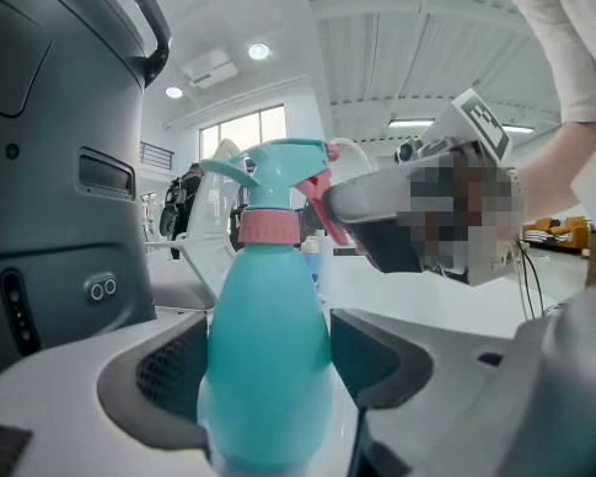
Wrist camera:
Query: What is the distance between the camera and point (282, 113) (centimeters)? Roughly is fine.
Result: I'd estimate 459 cm.
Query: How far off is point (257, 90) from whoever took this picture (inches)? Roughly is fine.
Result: 154 in or so.
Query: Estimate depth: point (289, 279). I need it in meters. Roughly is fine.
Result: Somewhere near 0.08 m.
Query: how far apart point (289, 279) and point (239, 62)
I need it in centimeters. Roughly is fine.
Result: About 548 cm apart.
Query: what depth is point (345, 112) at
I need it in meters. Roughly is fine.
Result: 2.83 m, roughly.
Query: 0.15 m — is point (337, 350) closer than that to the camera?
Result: Yes
